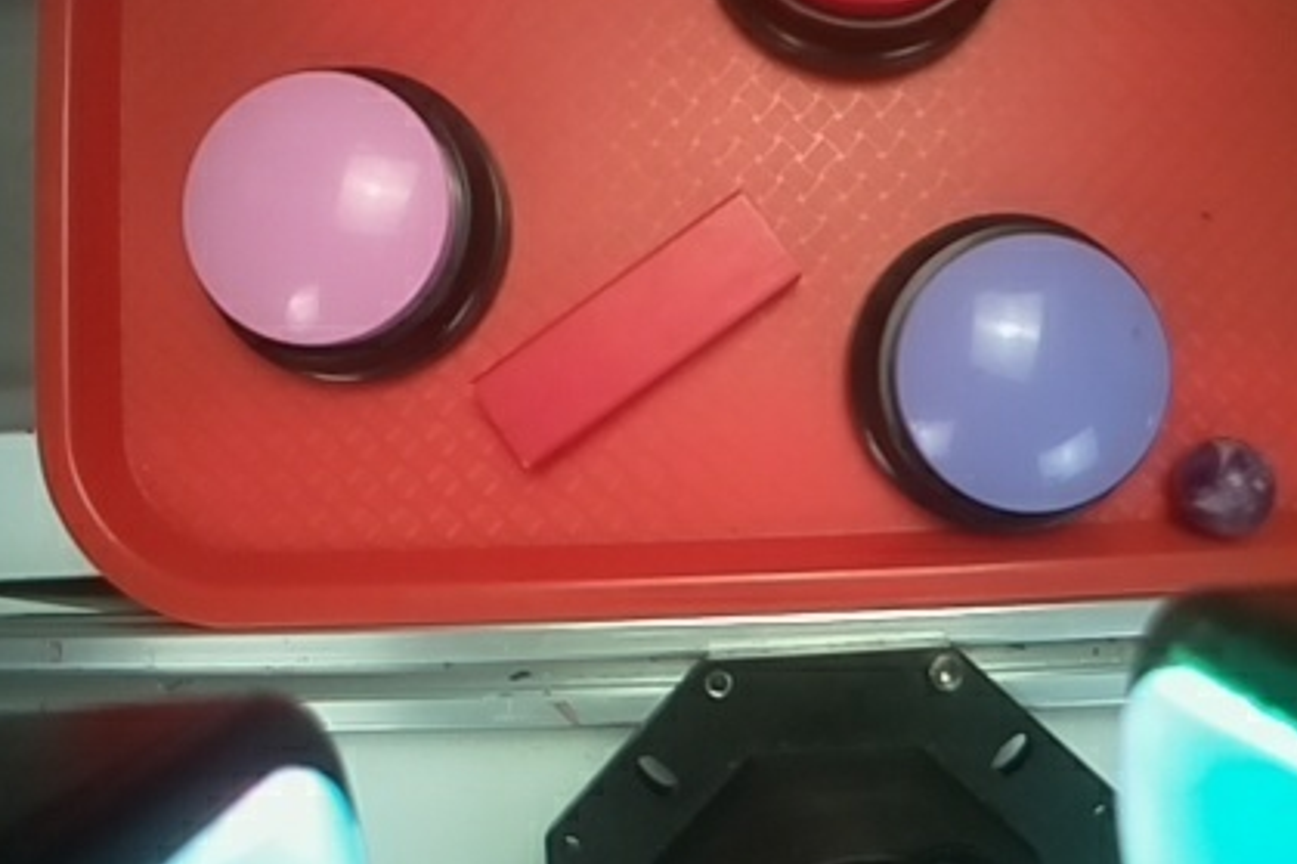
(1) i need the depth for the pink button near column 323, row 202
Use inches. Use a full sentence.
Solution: The camera is separated from the pink button near column 323, row 202 by 10.0 inches.
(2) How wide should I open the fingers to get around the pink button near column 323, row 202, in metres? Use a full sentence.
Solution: The span of the pink button near column 323, row 202 from edge to edge is 0.070 metres.
